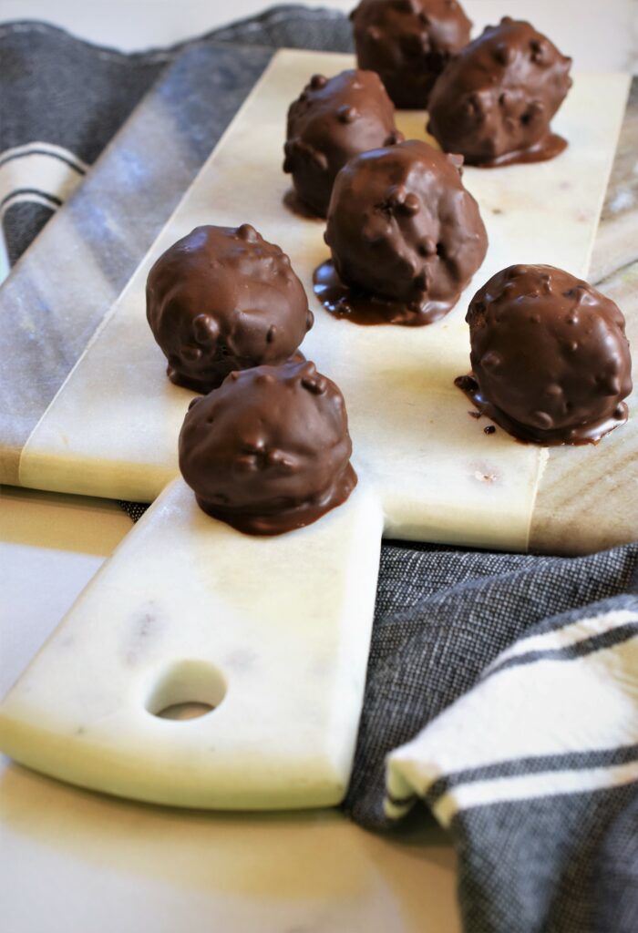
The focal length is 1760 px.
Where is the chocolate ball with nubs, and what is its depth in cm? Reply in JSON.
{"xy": [269, 449], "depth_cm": 34.6}
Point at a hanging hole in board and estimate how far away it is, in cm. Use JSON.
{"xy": [187, 692], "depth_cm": 33.3}
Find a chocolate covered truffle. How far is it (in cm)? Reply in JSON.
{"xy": [399, 237], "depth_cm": 40.0}
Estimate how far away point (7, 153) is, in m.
0.52
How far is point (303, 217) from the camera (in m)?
0.46
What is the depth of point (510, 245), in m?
0.44
